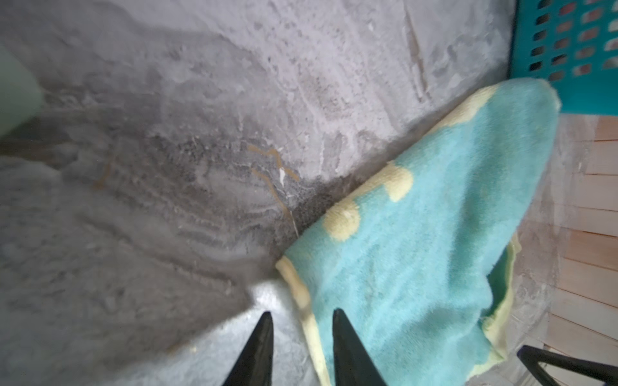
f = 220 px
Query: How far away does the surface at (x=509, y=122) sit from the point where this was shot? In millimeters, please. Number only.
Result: 156
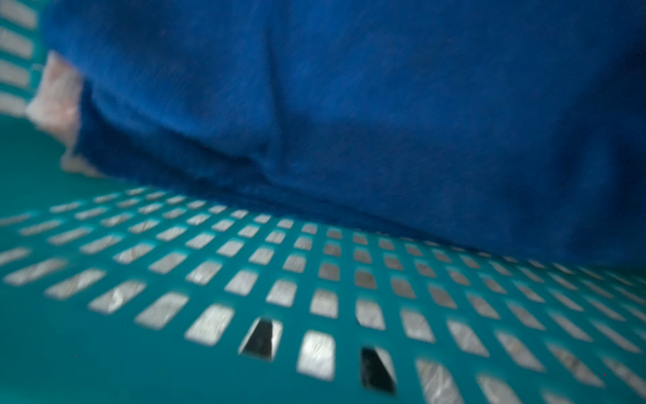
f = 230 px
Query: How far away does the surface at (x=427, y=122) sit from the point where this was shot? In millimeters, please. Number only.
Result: 111
